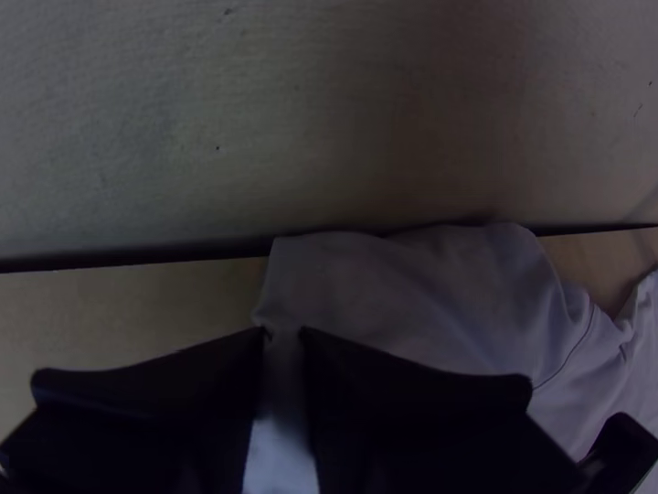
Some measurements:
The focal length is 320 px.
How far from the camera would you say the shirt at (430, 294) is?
0.159 m
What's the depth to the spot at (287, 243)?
0.156 m
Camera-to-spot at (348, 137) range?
0.121 m
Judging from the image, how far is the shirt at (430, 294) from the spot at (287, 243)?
0.079 m
